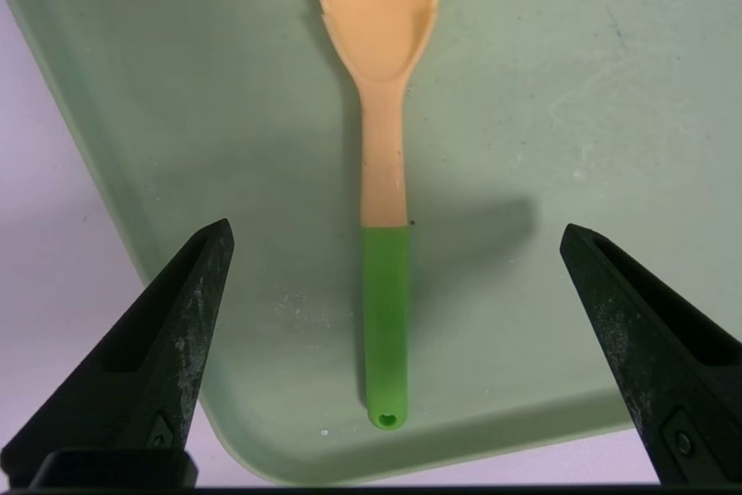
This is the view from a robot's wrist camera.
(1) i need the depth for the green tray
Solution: 131 millimetres.
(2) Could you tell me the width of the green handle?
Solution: 14 millimetres.
